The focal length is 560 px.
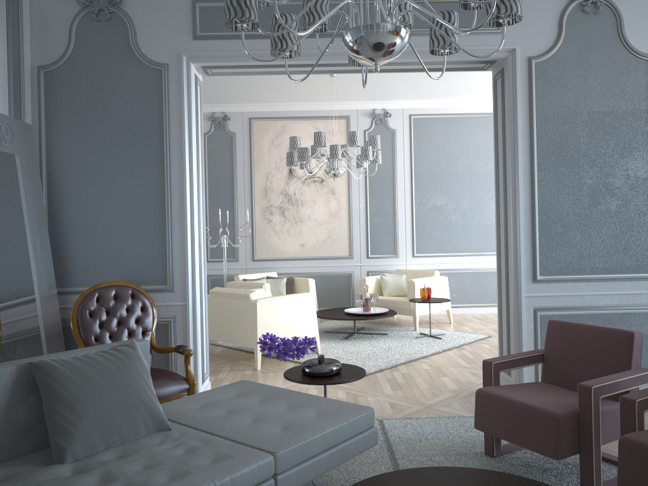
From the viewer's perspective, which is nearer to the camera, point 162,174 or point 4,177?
point 4,177

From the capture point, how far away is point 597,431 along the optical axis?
2.22m

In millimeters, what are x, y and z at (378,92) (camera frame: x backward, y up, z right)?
(-6697, 1677, 646)

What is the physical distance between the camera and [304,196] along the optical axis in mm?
7199

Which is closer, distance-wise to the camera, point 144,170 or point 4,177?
point 4,177

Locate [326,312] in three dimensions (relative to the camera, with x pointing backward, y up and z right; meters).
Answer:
(-5.94, -0.84, 0.03)

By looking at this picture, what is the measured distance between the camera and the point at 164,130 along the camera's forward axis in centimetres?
354

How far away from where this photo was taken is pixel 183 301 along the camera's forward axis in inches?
140

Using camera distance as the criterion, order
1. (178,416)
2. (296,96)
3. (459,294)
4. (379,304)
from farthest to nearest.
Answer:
(459,294) > (296,96) > (379,304) > (178,416)

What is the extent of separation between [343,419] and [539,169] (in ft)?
7.30

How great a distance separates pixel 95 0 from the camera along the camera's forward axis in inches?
139

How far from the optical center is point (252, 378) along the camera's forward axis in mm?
4261

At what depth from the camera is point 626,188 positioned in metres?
3.59

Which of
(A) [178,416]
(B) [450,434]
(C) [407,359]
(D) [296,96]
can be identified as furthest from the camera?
(D) [296,96]

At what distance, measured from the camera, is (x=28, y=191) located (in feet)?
10.8

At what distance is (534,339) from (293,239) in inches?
159

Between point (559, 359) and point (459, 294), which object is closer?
point (559, 359)

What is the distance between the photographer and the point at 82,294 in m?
3.22

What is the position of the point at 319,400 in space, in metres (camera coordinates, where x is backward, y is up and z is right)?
(-2.42, -0.72, -0.02)

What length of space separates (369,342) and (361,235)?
2020 millimetres

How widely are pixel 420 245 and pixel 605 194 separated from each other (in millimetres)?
3700

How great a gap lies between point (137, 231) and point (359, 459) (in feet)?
6.35

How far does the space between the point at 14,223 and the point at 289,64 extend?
1.89 m
